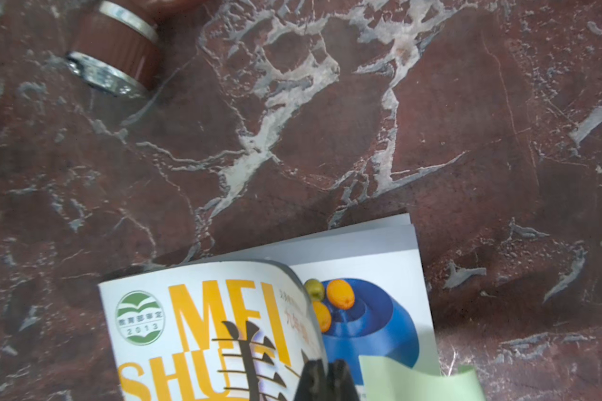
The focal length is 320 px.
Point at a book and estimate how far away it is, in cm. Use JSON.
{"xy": [218, 326], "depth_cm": 16.6}
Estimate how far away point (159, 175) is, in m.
0.189
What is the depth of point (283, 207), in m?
0.188
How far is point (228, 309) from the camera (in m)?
0.164
